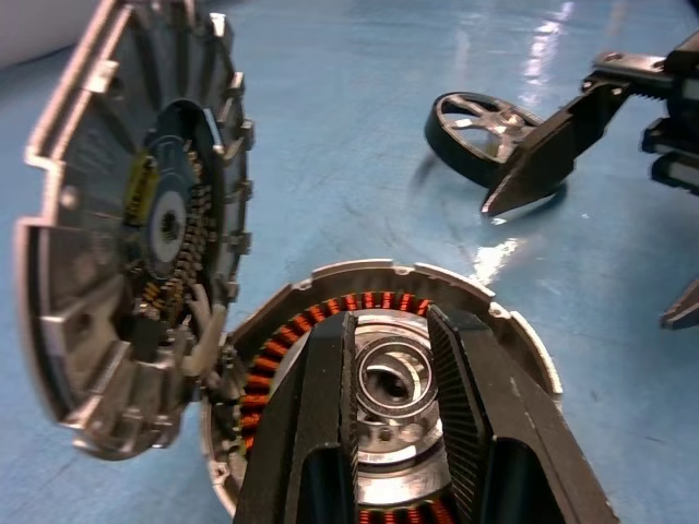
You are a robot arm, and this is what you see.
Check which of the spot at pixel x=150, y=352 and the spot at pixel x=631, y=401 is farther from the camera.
The spot at pixel x=631, y=401
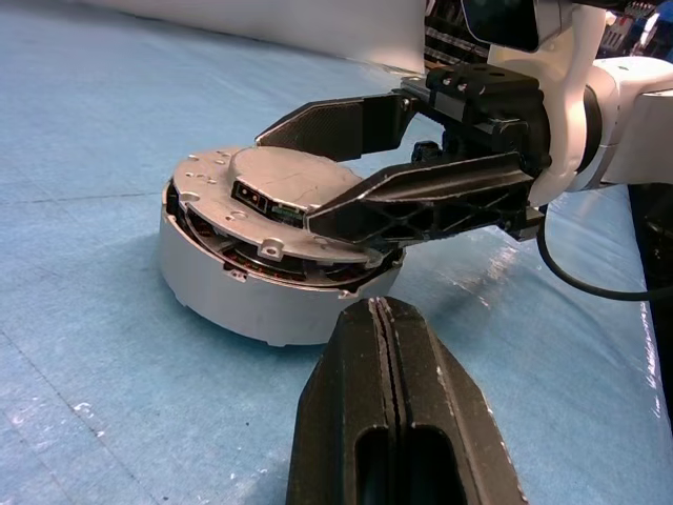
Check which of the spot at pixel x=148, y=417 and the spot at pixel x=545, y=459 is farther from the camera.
The spot at pixel x=545, y=459
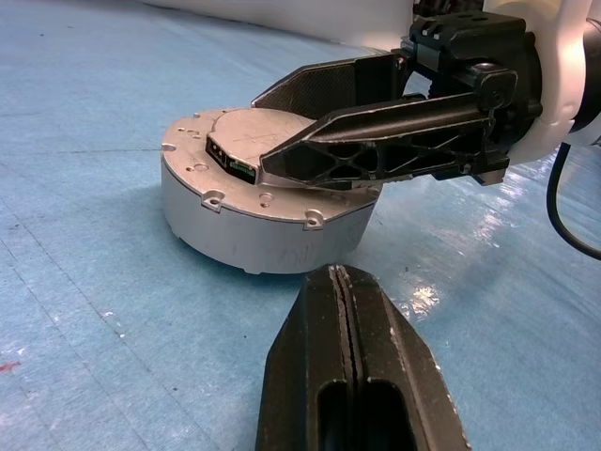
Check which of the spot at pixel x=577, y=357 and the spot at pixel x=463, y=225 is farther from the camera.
The spot at pixel x=463, y=225
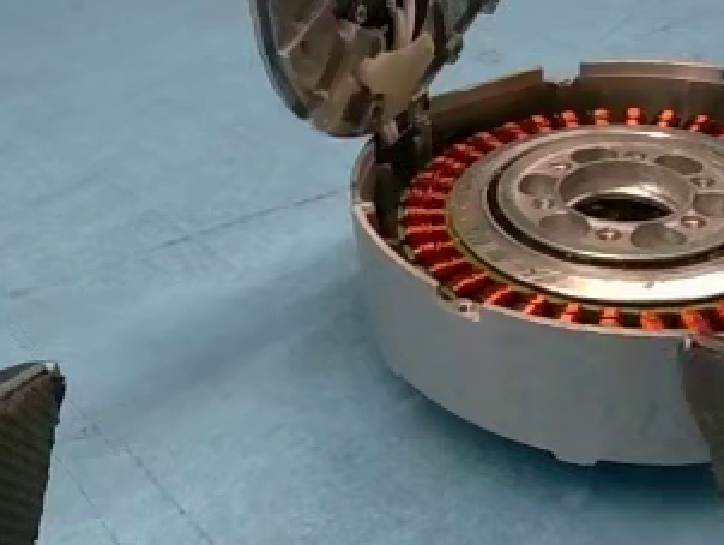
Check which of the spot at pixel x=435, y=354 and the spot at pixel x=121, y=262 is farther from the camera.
The spot at pixel x=121, y=262
